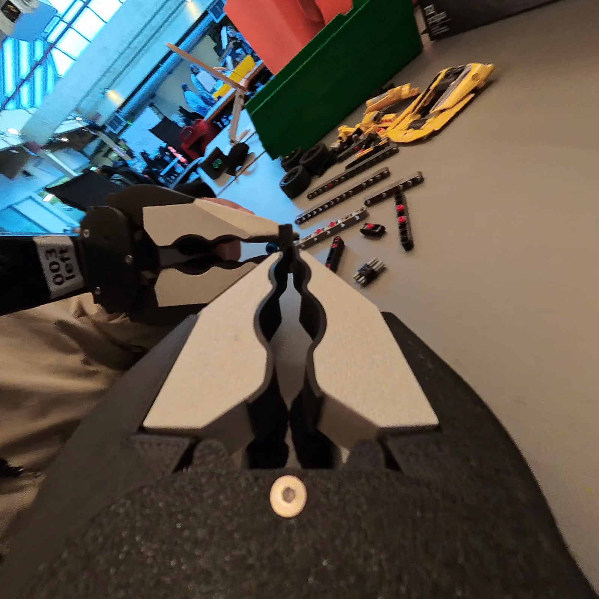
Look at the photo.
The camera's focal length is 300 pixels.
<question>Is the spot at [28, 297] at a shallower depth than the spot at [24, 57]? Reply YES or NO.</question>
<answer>YES</answer>
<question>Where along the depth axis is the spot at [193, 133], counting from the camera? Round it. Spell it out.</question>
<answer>Two hundred eighty-two centimetres</answer>
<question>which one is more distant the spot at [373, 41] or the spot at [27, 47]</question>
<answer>The spot at [27, 47]</answer>
